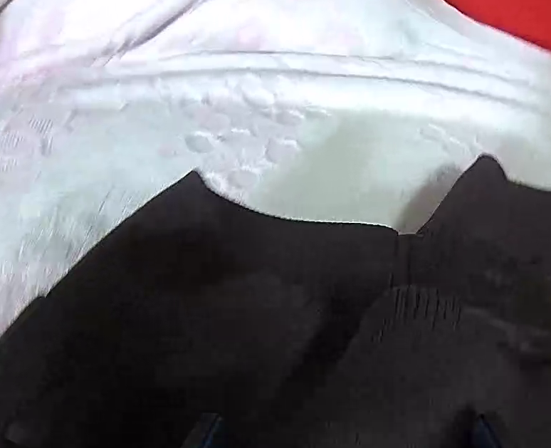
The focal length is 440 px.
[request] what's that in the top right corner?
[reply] It's a bright red patch, only partly in view, so I can't tell what it belongs to.
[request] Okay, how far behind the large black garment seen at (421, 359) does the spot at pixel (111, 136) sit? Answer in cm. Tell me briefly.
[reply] Something like 13.2cm.
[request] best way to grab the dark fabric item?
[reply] Pinch a raised fold or edge gently and lift slowly so the fabric doesn't slip or snag.
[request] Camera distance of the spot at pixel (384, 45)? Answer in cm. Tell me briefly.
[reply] 32.9cm from the camera.
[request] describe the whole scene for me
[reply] A black piece of fabric, probably a garment, fills the lower part of the view. It lies on a pale, whitish cloth with a raised pattern and some folds along the top. A bit of something red shows at the upper right corner.
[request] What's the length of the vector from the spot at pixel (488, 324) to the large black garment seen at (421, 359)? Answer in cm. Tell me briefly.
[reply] About 3.3cm.
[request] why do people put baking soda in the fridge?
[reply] It helps absorb and neutralize odors from food.
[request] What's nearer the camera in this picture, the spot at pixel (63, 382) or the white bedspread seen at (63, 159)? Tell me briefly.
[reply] Pretty sure it's the spot at pixel (63, 382).
